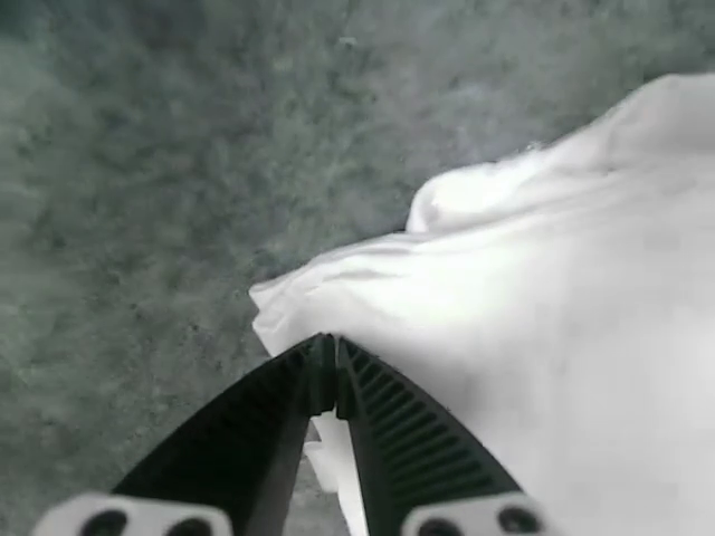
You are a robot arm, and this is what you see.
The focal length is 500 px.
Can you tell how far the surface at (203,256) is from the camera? about 12.4 centimeters
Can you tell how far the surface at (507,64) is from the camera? about 10.7 centimeters
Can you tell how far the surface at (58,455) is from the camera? about 14.9 centimeters
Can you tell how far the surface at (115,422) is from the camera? about 14.4 centimeters
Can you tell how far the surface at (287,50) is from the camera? about 10.5 centimeters
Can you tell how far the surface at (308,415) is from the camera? about 11.6 centimeters
